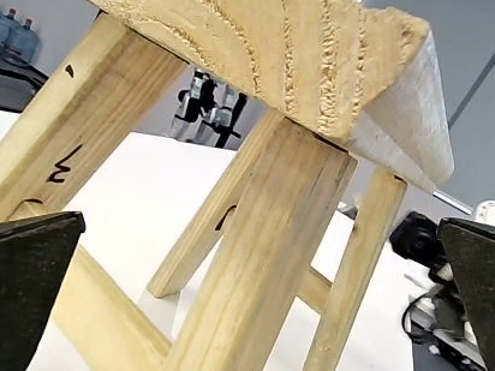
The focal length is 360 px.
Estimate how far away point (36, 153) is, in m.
0.164
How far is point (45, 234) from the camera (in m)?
0.083
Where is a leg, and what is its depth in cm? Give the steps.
Position in the image: (375, 216)
Edges: (328, 299), (357, 310)
Apparent span = √((357 − 328)² + (310 − 299)²) = 31 px
Real span ≈ 2.3 cm
Depth = focal length × real span / apparent span = 360 × 2.3 / 31 = 26.7 cm
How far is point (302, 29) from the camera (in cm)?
8.1
